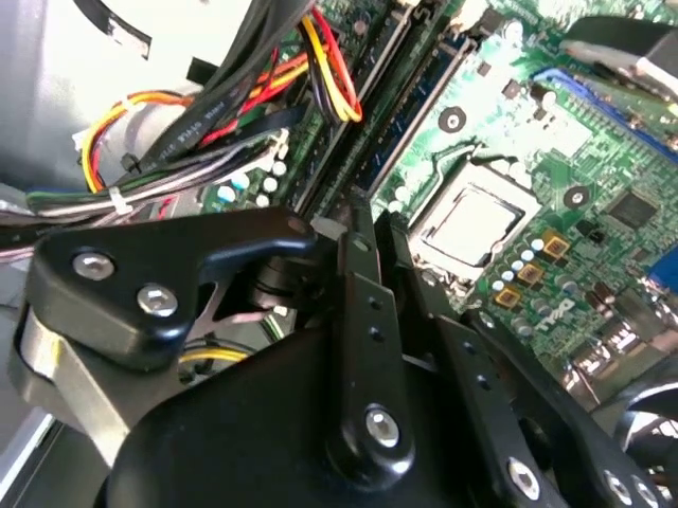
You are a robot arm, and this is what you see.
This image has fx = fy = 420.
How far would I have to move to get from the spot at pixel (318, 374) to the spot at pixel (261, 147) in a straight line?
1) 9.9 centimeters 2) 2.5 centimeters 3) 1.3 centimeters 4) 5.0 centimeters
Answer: 1
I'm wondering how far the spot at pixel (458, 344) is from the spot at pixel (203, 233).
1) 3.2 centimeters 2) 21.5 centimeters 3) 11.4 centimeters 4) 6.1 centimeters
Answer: 4
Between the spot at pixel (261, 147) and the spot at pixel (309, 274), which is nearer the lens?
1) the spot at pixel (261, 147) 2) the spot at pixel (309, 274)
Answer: 2
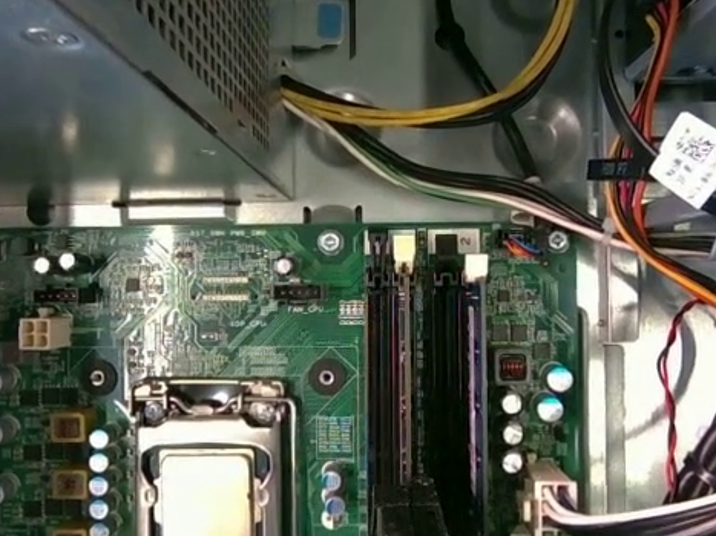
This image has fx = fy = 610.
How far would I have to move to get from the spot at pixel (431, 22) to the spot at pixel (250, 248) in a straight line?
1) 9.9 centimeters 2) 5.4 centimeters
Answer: 1
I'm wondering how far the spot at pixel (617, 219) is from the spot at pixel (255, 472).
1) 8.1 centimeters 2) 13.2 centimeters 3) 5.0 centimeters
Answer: 2
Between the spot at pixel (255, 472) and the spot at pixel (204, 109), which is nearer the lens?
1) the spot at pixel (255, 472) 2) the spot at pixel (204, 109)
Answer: 2
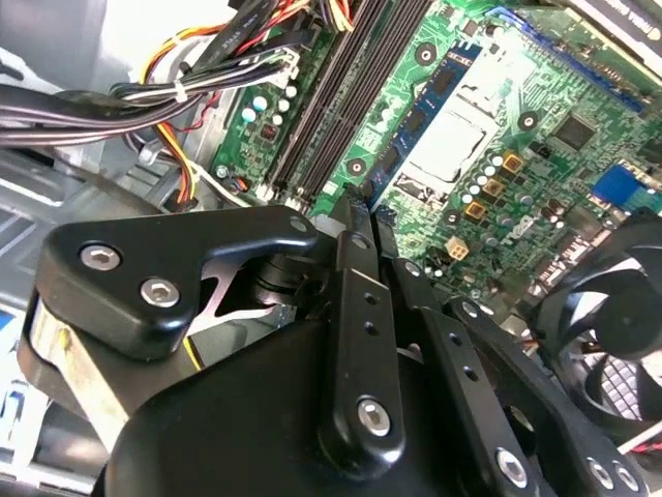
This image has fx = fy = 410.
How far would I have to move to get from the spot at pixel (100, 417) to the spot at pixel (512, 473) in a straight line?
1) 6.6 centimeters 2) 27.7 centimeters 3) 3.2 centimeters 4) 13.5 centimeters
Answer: 1
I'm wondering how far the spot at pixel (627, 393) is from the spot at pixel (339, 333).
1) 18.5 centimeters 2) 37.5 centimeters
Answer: 1
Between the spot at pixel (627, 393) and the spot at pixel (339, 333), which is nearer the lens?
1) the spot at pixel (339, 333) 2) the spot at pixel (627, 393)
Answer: 1
